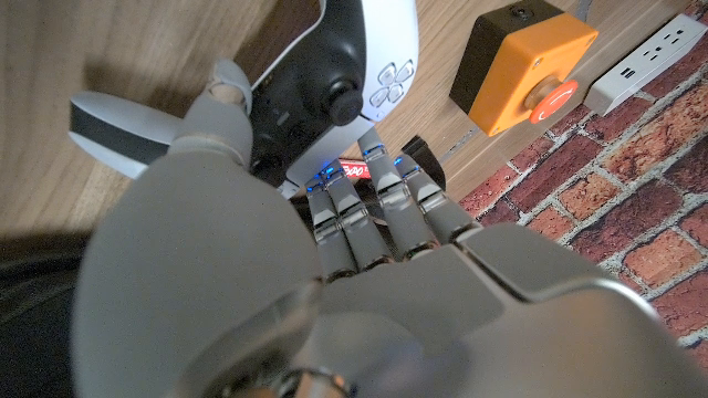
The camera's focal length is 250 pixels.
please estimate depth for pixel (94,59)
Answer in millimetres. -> About 116 millimetres
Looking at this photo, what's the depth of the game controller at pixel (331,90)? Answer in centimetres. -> About 9.8 centimetres
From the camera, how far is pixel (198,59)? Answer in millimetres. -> About 136 millimetres
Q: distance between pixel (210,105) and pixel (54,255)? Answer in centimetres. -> About 17.5 centimetres
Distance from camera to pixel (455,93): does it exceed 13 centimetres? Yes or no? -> Yes
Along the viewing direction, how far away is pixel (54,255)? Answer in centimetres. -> About 16.0 centimetres
